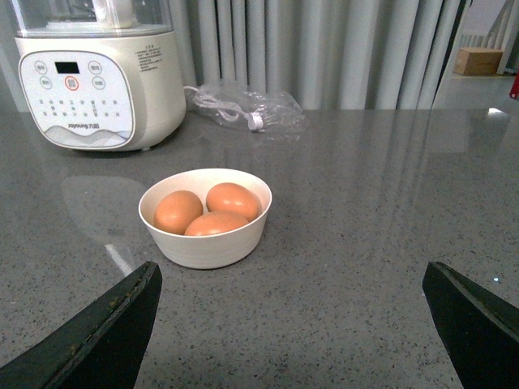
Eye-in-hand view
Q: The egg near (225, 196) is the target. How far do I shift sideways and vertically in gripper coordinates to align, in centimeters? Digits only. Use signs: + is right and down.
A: -4.1, 8.3
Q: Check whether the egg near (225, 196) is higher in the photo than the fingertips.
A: yes
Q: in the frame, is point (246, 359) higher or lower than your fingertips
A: lower
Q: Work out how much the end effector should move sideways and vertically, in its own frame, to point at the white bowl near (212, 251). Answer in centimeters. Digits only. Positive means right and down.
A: -4.6, 9.4
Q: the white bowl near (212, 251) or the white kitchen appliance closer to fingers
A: white bowl
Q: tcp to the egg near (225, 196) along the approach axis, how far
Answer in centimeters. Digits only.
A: 19.1
